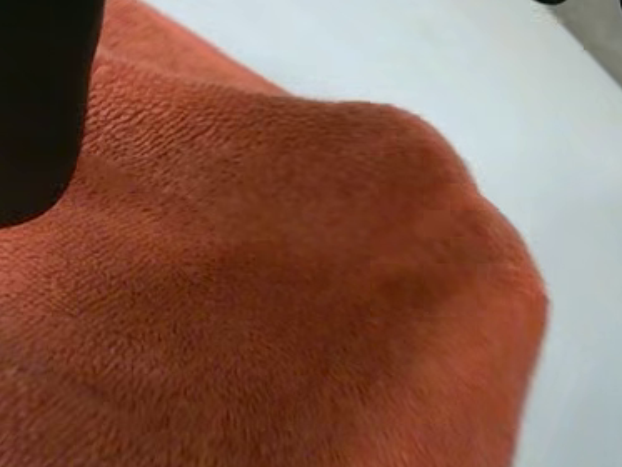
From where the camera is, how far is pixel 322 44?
1.198ft

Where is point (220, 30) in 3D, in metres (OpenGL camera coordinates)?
(-0.045, 0.102, -0.327)

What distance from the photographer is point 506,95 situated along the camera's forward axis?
449 mm

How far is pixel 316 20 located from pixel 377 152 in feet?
0.692

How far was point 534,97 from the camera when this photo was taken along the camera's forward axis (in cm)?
47.5

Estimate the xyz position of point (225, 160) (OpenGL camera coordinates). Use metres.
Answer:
(-0.024, 0.021, -0.186)

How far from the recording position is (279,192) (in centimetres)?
18.9

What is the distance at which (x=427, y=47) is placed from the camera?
1.412 feet

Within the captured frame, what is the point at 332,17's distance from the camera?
1.275 ft

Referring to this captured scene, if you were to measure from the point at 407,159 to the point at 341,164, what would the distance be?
0.067ft

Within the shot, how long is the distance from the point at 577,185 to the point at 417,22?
0.156 metres

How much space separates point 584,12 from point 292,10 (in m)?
0.380

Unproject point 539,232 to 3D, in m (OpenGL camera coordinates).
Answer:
(0.128, 0.000, -0.361)

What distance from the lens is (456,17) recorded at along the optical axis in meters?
0.488

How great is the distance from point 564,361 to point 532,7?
1.386 feet

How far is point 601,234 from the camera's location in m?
0.399

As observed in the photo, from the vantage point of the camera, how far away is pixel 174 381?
172mm
